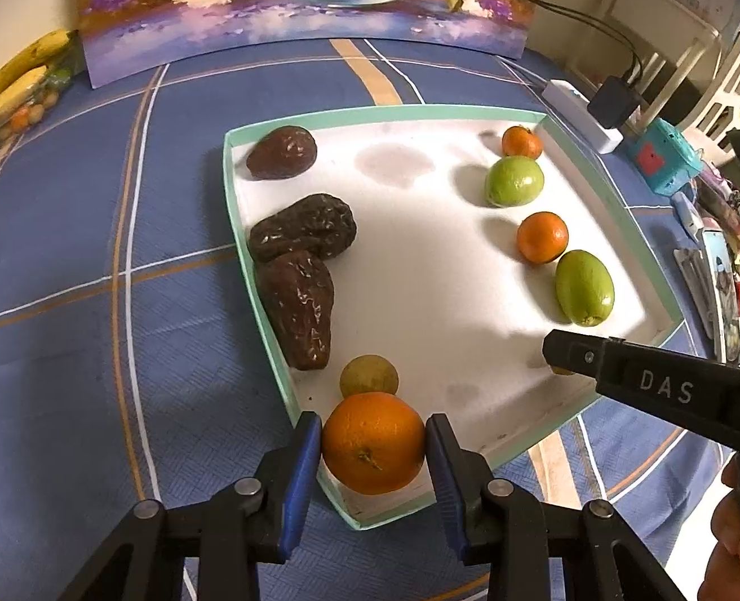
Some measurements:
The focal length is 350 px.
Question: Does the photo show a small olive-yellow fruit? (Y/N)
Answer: Y

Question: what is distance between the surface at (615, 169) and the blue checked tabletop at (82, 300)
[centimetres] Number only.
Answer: 51.1

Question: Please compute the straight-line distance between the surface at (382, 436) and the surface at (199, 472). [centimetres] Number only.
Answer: 9.4

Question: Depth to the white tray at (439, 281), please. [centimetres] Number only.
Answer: 19.6

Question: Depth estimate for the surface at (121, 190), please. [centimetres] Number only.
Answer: 19.1

